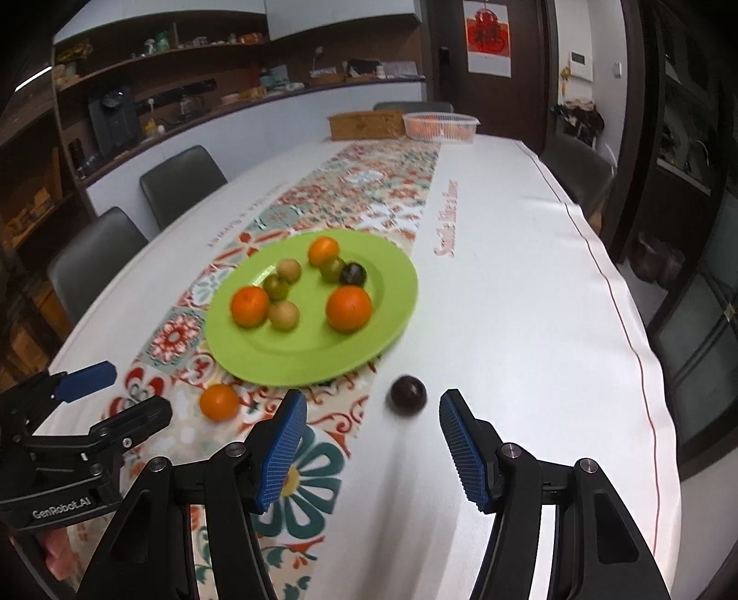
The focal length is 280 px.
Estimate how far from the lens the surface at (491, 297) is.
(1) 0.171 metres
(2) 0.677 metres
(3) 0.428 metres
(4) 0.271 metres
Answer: (4) 0.271 metres
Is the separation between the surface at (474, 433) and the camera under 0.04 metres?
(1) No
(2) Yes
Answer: (1) No
